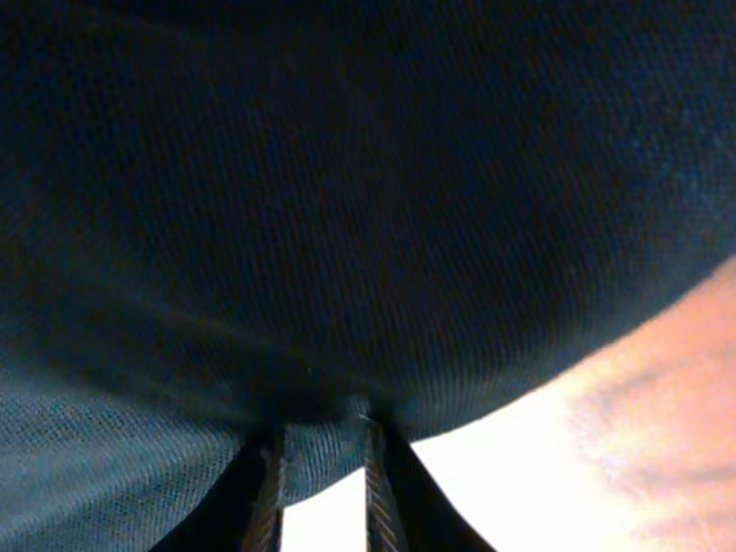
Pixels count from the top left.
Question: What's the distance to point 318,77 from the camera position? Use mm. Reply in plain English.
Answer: The distance between the lens and point 318,77 is 72 millimetres.

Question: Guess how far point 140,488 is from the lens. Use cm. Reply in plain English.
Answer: Looking through the camera, point 140,488 is about 10 centimetres away.

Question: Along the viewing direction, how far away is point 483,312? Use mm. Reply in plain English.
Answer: The estimated depth of point 483,312 from the camera is 87 millimetres.

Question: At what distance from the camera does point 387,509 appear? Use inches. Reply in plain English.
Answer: Point 387,509 is at a depth of 3 inches.

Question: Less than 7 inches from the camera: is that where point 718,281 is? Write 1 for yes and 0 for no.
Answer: 1

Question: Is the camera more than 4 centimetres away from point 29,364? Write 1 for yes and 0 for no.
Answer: 1

